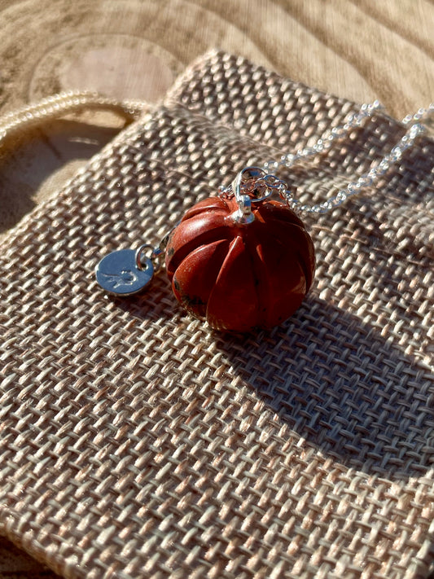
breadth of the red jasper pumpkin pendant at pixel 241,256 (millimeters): 21
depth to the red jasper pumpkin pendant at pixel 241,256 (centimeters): 13.1
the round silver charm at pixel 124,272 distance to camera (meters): 0.146
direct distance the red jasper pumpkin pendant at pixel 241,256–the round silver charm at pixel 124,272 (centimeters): 2.2
